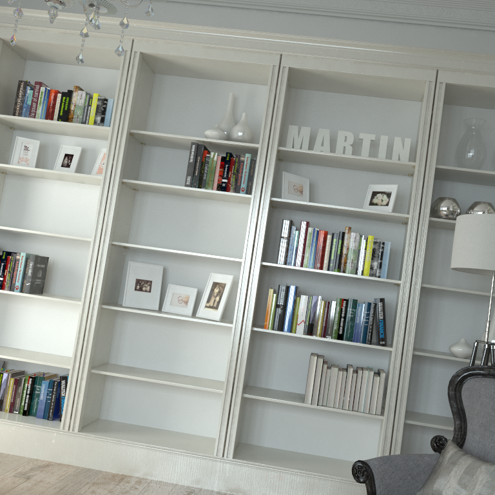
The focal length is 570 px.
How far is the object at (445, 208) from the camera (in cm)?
355.2
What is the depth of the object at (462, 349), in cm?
344.2
